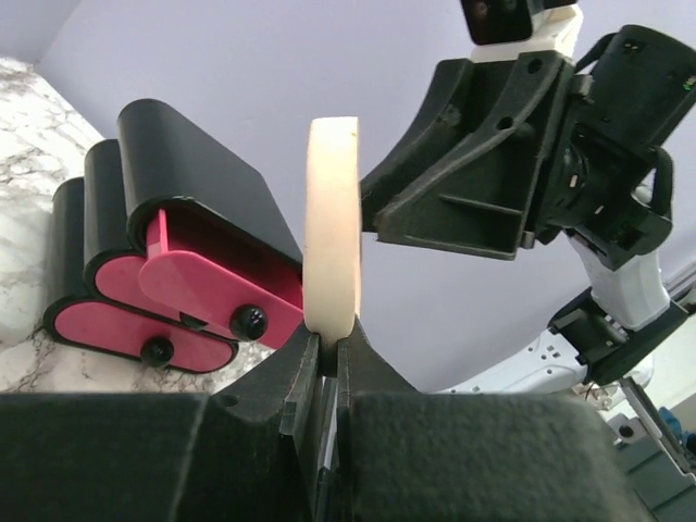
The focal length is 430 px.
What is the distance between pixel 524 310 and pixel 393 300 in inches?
9.52

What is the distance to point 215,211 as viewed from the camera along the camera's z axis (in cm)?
35.4

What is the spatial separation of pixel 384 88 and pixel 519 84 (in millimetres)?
539

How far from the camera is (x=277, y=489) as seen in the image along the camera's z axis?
0.232ft

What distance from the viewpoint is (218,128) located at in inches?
28.81

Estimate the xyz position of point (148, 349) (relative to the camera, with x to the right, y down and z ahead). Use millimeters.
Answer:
(-192, 79, 399)

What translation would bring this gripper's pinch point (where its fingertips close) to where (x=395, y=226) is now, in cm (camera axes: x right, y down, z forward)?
(2.5, -3.5, 3.1)

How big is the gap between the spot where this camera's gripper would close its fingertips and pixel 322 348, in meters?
0.032

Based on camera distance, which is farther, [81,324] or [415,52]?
[415,52]

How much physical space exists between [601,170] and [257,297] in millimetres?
268

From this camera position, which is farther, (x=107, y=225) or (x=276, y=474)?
(x=107, y=225)

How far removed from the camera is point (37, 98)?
2.085ft

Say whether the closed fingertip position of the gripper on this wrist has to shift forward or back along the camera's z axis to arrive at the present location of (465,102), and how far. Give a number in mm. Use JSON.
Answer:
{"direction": "forward", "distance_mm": 84}

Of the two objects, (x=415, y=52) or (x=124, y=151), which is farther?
(x=415, y=52)

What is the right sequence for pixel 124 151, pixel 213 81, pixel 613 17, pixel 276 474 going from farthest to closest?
pixel 213 81 > pixel 613 17 > pixel 124 151 > pixel 276 474

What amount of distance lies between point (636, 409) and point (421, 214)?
66.7 cm

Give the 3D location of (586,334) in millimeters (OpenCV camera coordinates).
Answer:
(280, 81, 504)

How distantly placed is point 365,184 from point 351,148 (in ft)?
0.281

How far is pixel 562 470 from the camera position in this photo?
30mm

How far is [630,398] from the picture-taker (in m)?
0.649

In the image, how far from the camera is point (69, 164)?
22.73 inches

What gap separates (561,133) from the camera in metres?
0.211

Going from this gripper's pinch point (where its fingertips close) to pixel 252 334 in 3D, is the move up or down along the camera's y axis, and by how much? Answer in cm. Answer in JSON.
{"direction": "down", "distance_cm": 3.4}

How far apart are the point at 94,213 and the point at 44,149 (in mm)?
281

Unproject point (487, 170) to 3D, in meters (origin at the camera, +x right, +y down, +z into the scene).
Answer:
(0.066, -0.046, 0.205)

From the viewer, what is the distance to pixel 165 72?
71.1cm

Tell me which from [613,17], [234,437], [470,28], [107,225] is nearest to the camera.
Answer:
[234,437]
